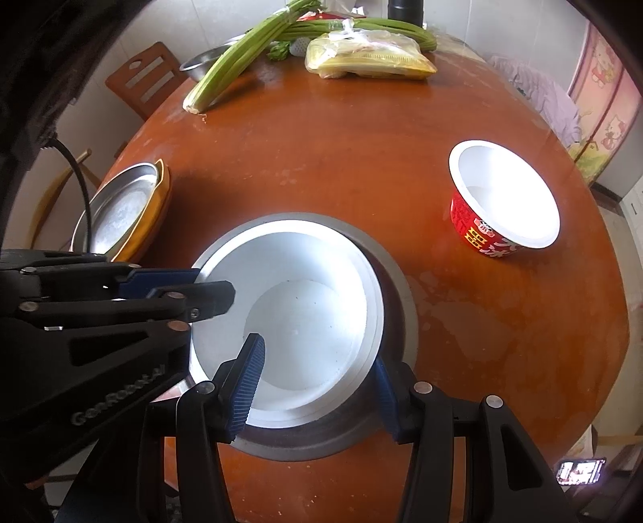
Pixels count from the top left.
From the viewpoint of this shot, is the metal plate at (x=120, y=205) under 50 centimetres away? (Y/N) Y
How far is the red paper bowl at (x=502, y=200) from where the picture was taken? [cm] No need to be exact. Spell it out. Eighteen centimetres
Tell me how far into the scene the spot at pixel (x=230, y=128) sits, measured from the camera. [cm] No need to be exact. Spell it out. Twenty-eight centimetres
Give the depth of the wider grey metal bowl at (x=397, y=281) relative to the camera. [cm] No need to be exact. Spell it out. Thirteen centimetres
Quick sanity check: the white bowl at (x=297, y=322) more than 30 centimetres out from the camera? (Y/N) N
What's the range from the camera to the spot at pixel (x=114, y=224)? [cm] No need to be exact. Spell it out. Twenty centimetres
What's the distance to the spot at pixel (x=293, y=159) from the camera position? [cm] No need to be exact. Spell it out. Twenty-three centimetres
